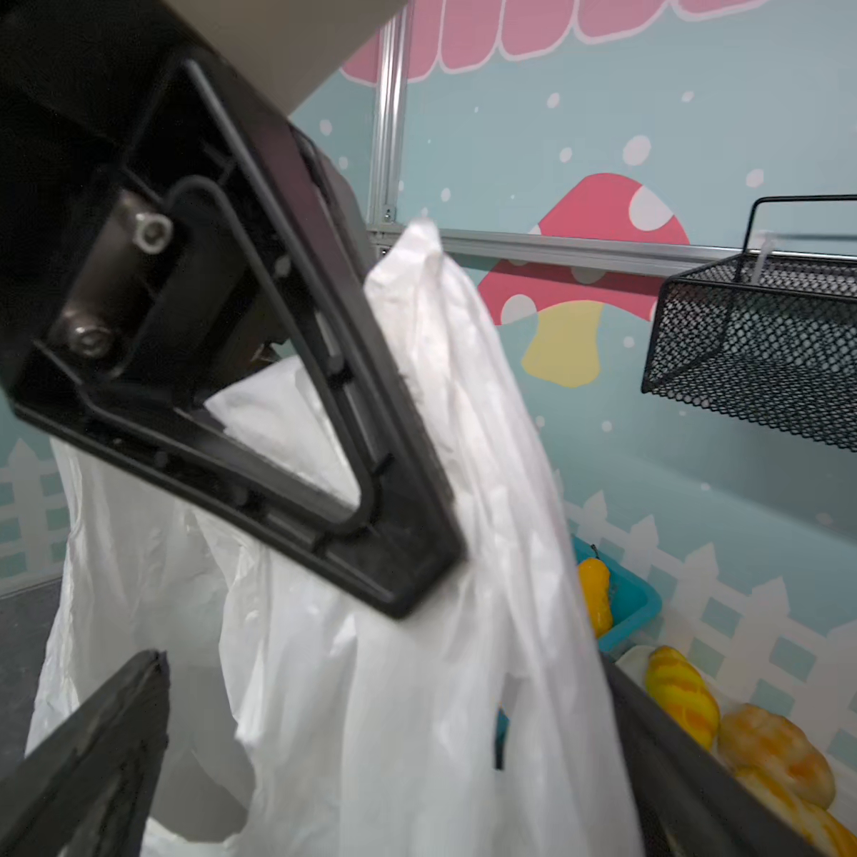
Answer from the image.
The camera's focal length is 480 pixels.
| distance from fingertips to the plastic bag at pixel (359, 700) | 2 cm |
